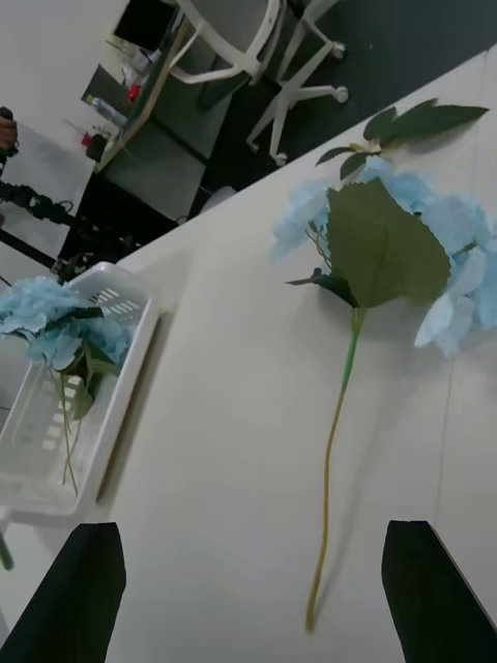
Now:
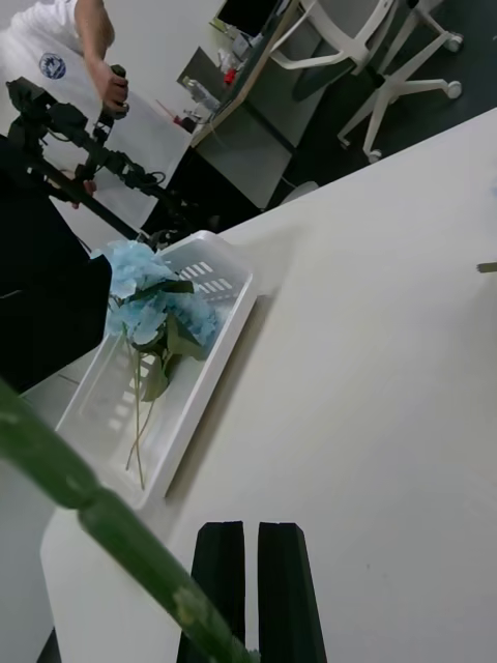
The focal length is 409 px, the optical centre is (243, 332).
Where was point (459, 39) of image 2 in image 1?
[342, 48]
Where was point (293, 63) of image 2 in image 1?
[193, 77]
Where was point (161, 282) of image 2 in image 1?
[71, 311]
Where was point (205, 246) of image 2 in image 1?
[107, 275]
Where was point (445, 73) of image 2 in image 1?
[335, 78]
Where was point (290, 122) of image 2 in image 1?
[201, 130]
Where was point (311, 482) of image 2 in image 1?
[201, 463]
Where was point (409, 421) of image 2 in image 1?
[261, 404]
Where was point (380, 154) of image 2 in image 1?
[286, 157]
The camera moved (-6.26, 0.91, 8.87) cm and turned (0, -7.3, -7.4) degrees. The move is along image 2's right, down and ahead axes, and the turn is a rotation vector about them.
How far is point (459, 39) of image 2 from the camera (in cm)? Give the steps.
Match in image 1: (342, 48)
Lens distortion: too large to triangulate
Depth: about 187.2 cm
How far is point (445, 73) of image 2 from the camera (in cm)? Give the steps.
Match in image 1: (335, 78)
Lens distortion: too large to triangulate
Depth: about 188.1 cm
